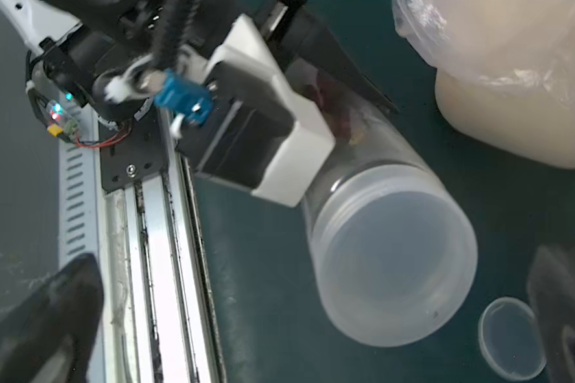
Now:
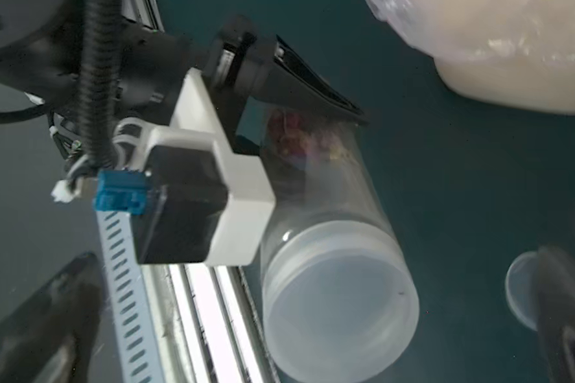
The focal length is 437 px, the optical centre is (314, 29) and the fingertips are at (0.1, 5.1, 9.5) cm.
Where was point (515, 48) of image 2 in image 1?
[539, 81]
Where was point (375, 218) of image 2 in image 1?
[431, 174]
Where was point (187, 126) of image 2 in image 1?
[247, 54]
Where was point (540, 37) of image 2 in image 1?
[568, 73]
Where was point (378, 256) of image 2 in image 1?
[445, 203]
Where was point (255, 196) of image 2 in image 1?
[317, 132]
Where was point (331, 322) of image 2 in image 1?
[383, 272]
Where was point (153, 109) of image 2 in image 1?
[196, 49]
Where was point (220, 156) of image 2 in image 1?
[280, 89]
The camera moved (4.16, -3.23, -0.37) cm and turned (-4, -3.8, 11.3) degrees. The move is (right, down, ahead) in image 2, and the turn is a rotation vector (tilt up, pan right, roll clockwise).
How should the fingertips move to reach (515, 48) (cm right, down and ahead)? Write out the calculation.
Same point in image 1: (539, 81)
Lens distortion: small
Without the rotation = (539, 81) rotated by (4, 3.8, -11.3) degrees = (579, 2)
Disparity in x = 579 − 515 = 64 px
Pixels from centre = 579 − 314 = 265 px
Depth = (focal length × move right − pixels from centre × move ahead) / disparity = (437 × 4.16 − 265 × (-0.37)) / 64 = (1817.92 − (-98.05)) / 64 = 1915.97 / 64 = 29.9 cm
Right of the camera = (x − centre x) × depth / focal length = (515 − 314) × 29.9 / 437 = 13.8 cm
Down from the camera = (y − centre y) × depth / focal length = (48 − 29) × 29.9 / 437 = 1.3 cm
Offset = (right, down, depth) − fingertips = (13.8, 1.3, 29.9) − (0.1, 5.1, 9.5) = (13.7, -3.8, 20.4) cm
Is that point where the fingertips would close? no
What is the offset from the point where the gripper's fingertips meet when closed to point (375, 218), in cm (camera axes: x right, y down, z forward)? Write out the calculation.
Same point in image 1: (431, 174)
Lens distortion: small
Without the rotation = (431, 174) rotated by (4, 3.8, -11.3) degrees = (483, 115)
Disparity in x = 483 − 375 = 108 px
Pixels from centre = 483 − 314 = 169 px
Depth = (focal length × move right − pixels from centre × move ahead) / disparity = (437 × 4.16 − 169 × (-0.37)) / 108 = (1817.92 − (-62.53)) / 108 = 1880.45 / 108 = 17.4 cm
Right of the camera ≈ 2.4 cm
Down from the camera ≈ 7.0 cm
Offset = (right, down, depth) − fingertips = (2.4, 7.0, 17.4) − (0.1, 5.1, 9.5) = (2.3, 1.9, 7.9) cm
Is that point where the fingertips would close? no
